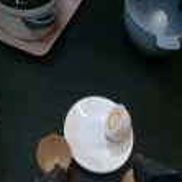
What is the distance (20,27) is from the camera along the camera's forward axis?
424 millimetres

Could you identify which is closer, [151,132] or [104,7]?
[151,132]

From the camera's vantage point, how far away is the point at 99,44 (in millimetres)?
471

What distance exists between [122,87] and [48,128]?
134 millimetres

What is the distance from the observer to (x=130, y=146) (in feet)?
1.171

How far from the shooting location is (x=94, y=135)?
368 mm

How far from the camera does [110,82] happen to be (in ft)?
1.408

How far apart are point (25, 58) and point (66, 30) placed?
0.090 metres

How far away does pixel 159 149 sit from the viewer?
0.374 metres

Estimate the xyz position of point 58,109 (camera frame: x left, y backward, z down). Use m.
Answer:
(0.049, -0.389, 0.021)

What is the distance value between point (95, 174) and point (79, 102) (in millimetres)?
88

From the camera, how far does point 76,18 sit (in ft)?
1.643

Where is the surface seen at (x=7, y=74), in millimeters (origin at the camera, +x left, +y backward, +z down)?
(132, -412, -19)

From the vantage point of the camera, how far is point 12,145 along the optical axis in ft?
1.145

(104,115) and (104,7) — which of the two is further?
(104,7)

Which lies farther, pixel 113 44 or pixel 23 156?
pixel 113 44

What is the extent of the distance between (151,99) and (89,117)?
11.1cm
